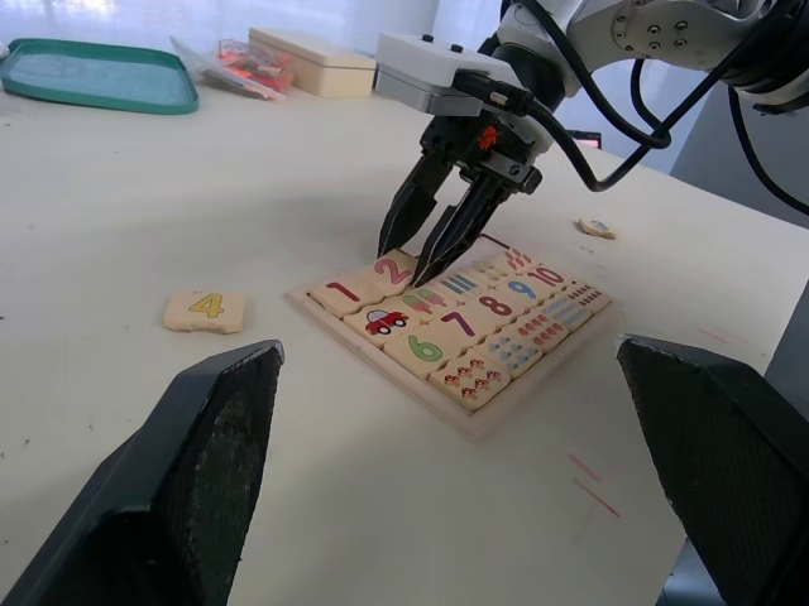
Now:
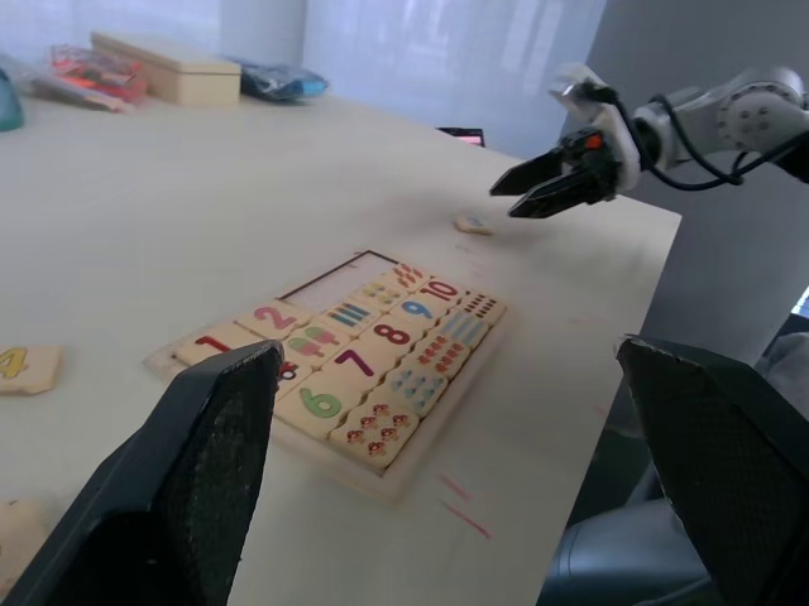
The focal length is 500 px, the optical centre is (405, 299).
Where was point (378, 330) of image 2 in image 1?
[483, 300]
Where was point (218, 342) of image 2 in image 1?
[345, 289]
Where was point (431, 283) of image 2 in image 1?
[539, 269]
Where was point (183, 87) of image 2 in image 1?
[325, 80]
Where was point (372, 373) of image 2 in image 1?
[473, 334]
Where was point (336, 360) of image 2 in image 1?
[442, 318]
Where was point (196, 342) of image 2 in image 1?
[327, 286]
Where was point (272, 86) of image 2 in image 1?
hidden
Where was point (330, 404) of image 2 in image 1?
[433, 352]
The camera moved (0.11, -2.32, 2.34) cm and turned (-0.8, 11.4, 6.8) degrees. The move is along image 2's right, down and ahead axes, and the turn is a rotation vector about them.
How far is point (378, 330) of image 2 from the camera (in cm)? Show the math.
In image 1: (483, 300)
Lens distortion: small
With the camera's turn undone = (483, 300) rotated by (0.8, -11.4, -6.8) degrees = (382, 290)
Shift in y = 290 − 330 = -40 px
Pixels from centre = 290 − 299 = -9 px
Depth = (focal length × move down − pixels from centre × move ahead) ÷ shift = (500 × (-2.32) − (-9) × 2.34) ÷ (-40) = (-1160 − (-21.06)) ÷ (-40) = -1138.94 ÷ (-40) = 28.5 cm
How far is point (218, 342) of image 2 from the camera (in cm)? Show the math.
In image 1: (345, 289)
Lens distortion: small
With the camera's turn undone = (345, 289) rotated by (0.8, -11.4, -6.8) degrees = (239, 295)
Shift in y = 295 − 342 = -47 px
Pixels from centre = 295 − 299 = -4 px
Depth = (focal length × move down − pixels from centre × move ahead) ÷ shift = (500 × (-2.32) − (-4) × 2.34) ÷ (-47) = (-1160 − (-9.36)) ÷ (-47) = -1150.64 ÷ (-47) = 24.5 cm
